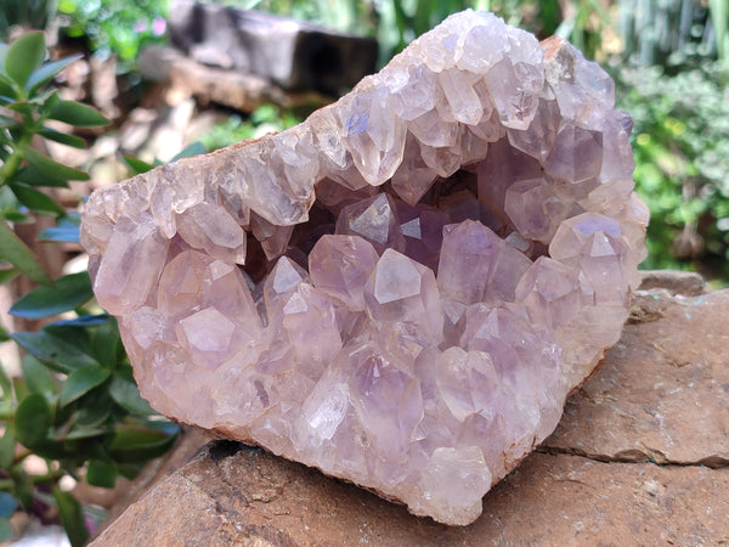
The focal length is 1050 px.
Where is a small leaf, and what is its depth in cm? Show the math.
Pixel: (52, 350)
Endpoints: (11, 334), (97, 364)
Apparent span = sqrt((97 - 11)**2 + (364 - 334)**2) = 91 px
True span ~ 3.2 cm
Distance = focal length * true span / apparent span = 1050 * 3.2 / 91 = 36.9 cm
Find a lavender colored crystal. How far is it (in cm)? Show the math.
Pixel: (388, 269)
Endpoints: (135, 366), (631, 172)
Apparent span = sqrt((631 - 135)**2 + (366 - 172)**2) = 533 px
True span ~ 14.3 cm
Distance = focal length * true span / apparent span = 1050 * 14.3 / 533 = 28.2 cm
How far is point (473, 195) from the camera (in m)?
0.328
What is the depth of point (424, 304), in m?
0.278
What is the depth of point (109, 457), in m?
0.379
